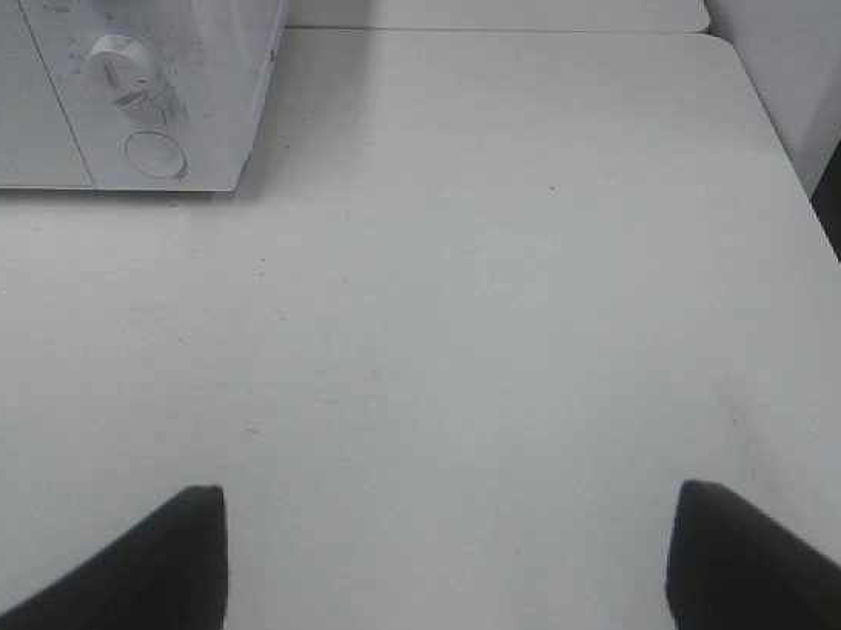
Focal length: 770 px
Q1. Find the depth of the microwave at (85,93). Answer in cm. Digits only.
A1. 45.8

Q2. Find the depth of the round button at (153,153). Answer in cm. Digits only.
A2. 49.1

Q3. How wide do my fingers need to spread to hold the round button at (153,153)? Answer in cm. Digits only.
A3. 3.6

